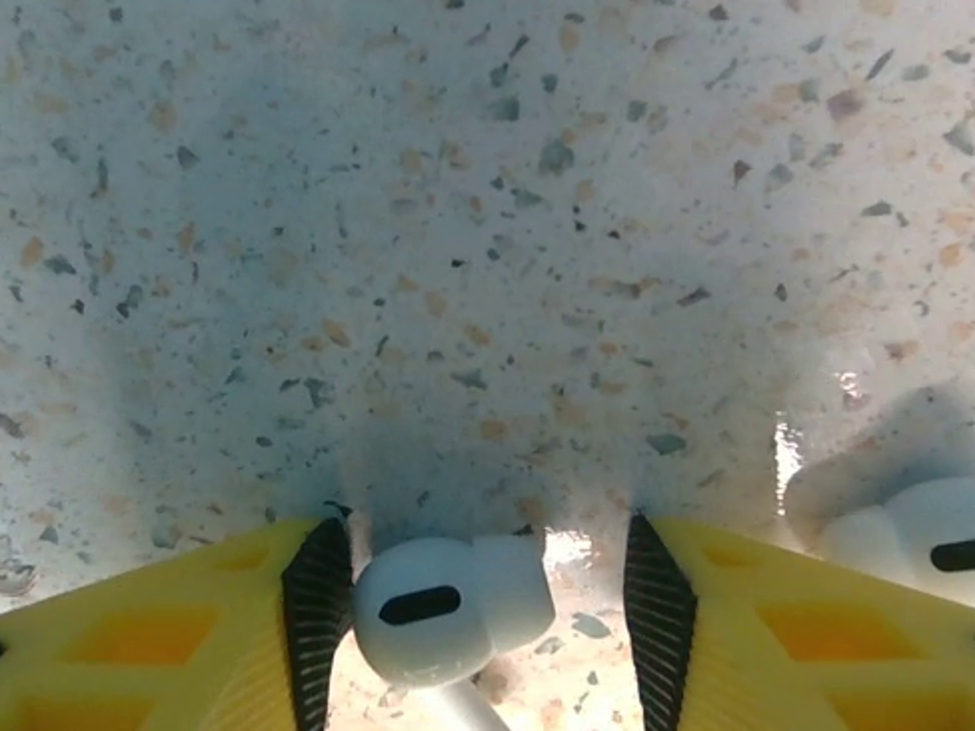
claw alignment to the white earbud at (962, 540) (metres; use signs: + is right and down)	0.048, -0.013
